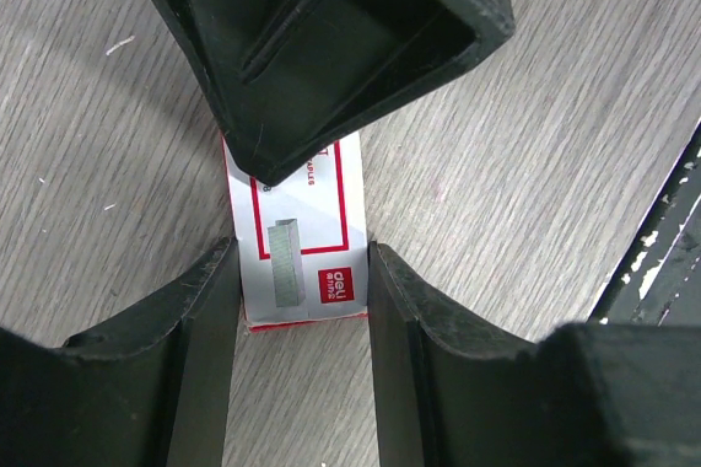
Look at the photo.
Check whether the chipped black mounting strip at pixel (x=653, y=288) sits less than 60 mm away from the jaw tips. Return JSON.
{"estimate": false}
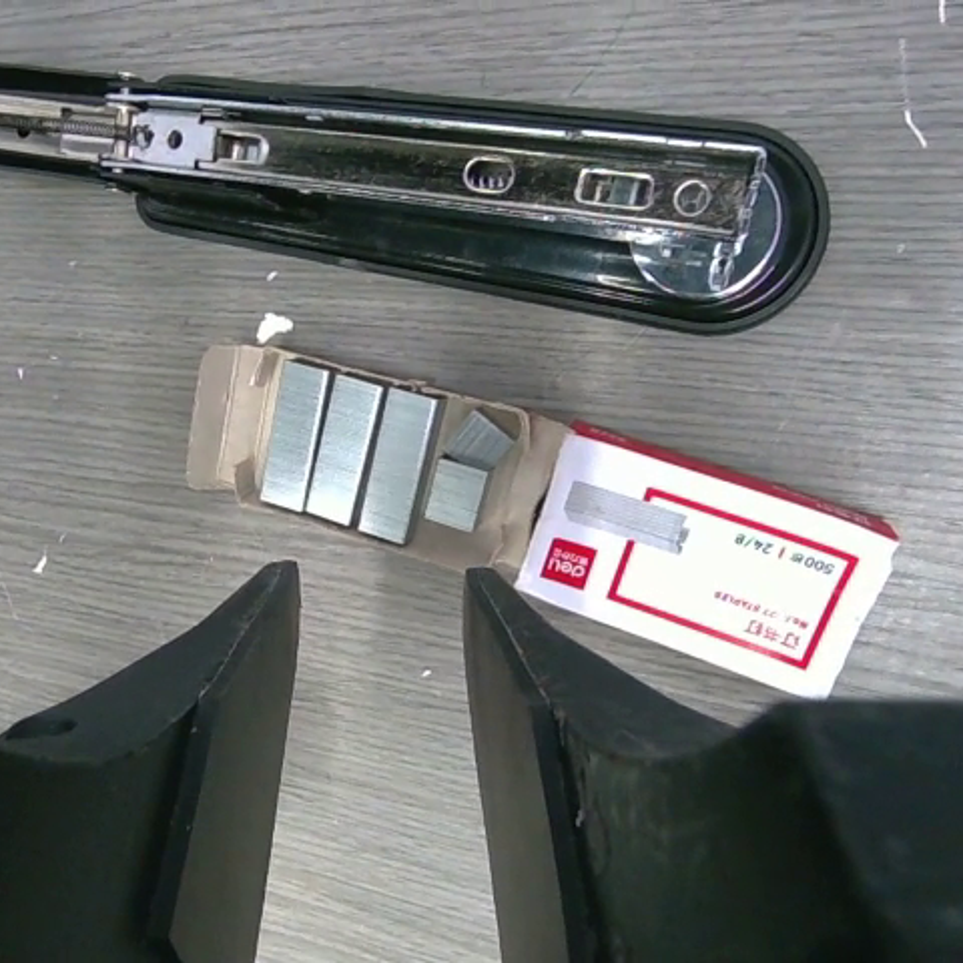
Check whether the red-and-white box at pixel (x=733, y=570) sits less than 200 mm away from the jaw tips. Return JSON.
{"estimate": true}
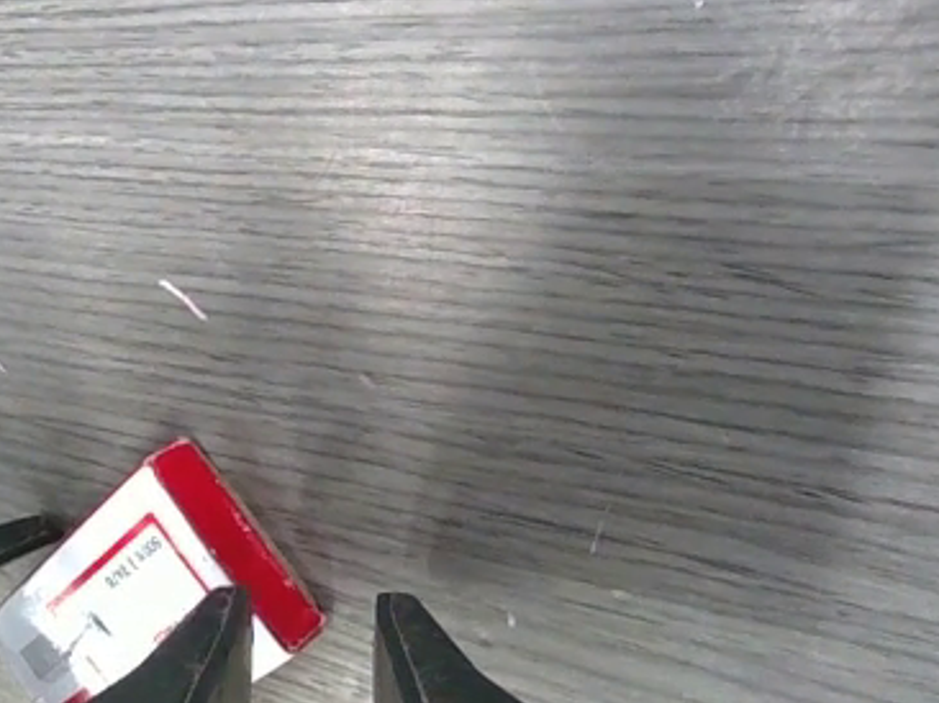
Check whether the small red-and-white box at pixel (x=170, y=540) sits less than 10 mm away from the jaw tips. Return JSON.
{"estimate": false}
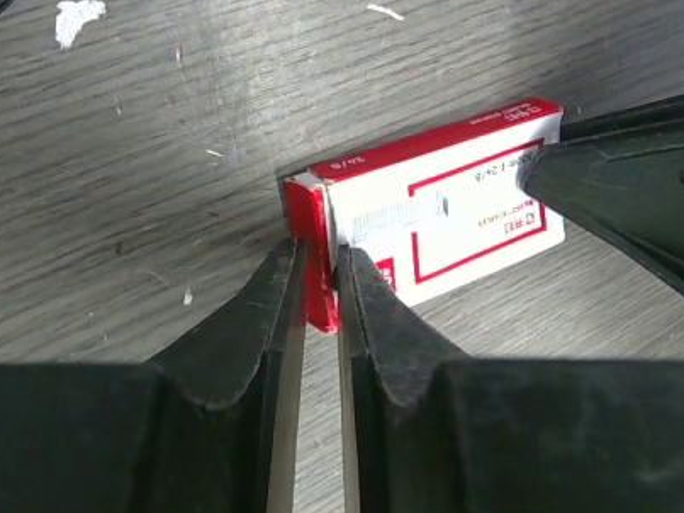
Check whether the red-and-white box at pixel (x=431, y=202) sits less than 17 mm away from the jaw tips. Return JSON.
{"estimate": false}
